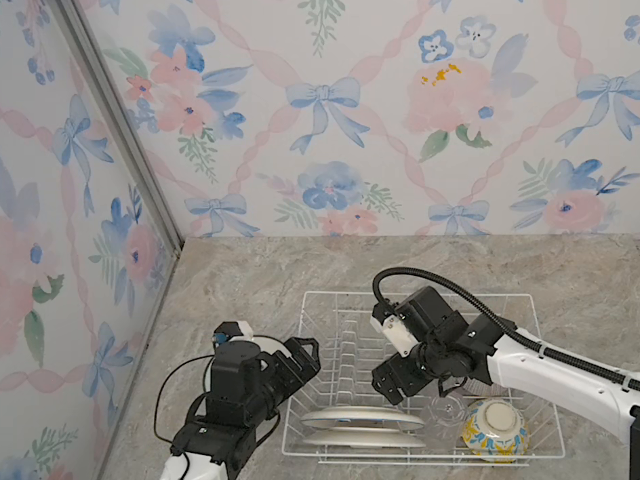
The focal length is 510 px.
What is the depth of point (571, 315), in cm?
109.9
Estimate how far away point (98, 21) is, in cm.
86.2
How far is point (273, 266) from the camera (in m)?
1.181
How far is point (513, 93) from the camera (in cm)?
97.4
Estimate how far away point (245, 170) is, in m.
1.105
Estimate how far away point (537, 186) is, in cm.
113.8
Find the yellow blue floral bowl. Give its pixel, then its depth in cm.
(494, 430), 85.1 cm
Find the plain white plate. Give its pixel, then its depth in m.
(365, 435), 0.930 m
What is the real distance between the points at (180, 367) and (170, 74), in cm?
57.0
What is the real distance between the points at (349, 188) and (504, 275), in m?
0.407
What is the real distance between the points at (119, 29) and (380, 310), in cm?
66.3
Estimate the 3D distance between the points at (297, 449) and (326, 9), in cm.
76.4
